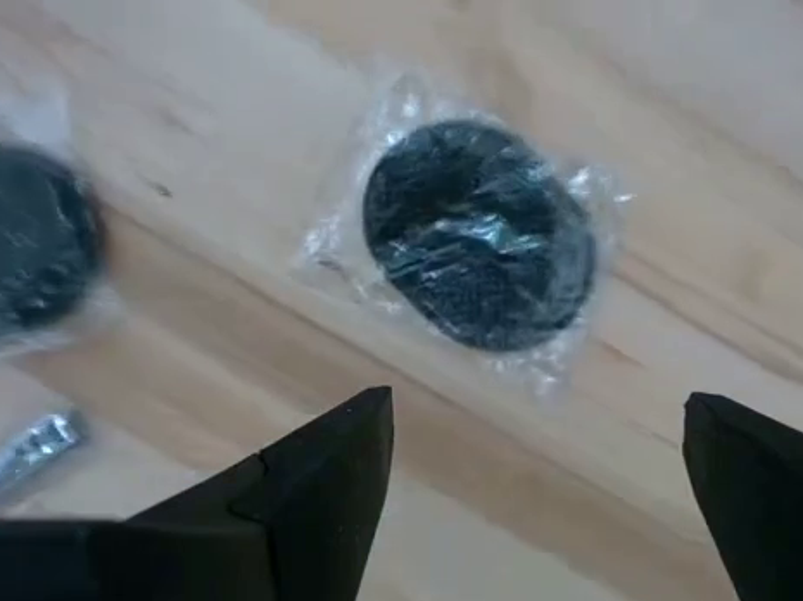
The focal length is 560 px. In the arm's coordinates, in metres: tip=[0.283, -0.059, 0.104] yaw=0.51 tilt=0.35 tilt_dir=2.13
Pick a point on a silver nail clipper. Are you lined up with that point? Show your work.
Silver nail clipper: at (54, 434)
Going straight down, the gripper lands at: (517, 356)
Gap right in the picture ≈ -0.182 m
Gap up in the picture ≈ -0.031 m
Picture right, in the arm's axes = (cos(yaw), sin(yaw)) = (cos(0.51), sin(0.51)) = (0.873, 0.488)
Picture up, in the arm's axes = (-sin(yaw), cos(yaw)) = (-0.488, 0.873)
Move = gap right × picture right + gap up × picture up = -0.182 × (0.873, 0.488) + (-0.031) × (-0.488, 0.873) = (-0.144, -0.116) m
Target = tip + move = (0.283, -0.059) + (-0.144, -0.116) = (0.139, -0.175) m
Length of the move = √((-0.144)² + (-0.116)²) = 0.185 m
Lined up (within 0.02 m)? 0.185 ≥ 0.02, so no
